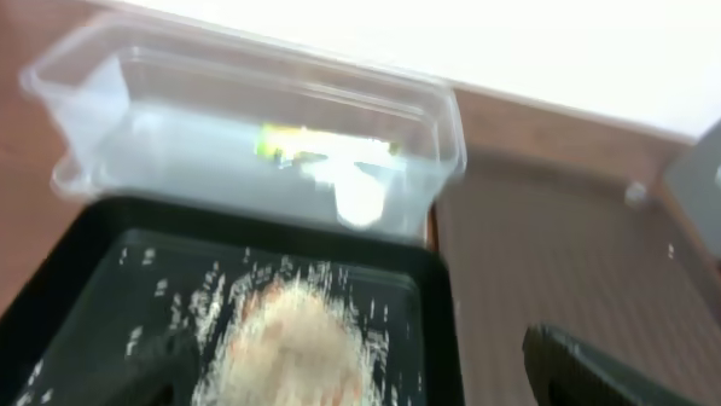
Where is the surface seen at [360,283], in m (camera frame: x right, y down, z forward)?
(0.000, 0.066, 0.322)

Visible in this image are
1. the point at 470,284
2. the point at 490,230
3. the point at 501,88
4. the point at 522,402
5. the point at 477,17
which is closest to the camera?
the point at 522,402

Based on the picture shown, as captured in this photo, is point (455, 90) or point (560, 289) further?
point (455, 90)

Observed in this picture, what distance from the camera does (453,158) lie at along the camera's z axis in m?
0.293

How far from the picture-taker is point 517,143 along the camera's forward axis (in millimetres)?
521

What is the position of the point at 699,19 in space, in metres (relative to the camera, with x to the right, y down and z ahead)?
(0.464, -0.250, 0.536)

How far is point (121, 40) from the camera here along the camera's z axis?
0.347 m

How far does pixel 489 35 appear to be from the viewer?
0.566 metres

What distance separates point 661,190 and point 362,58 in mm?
453

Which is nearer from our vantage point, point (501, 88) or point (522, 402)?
point (522, 402)

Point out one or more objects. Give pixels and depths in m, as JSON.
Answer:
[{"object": "tissue", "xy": [359, 207], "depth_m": 0.323}]

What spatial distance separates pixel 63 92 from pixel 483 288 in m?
0.353

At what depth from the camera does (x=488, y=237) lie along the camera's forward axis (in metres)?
0.388

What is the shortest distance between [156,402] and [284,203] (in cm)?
24.7

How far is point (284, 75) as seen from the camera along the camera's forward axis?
37.6cm

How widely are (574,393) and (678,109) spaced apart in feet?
2.446

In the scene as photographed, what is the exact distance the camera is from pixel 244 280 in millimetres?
300

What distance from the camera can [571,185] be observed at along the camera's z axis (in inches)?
18.80
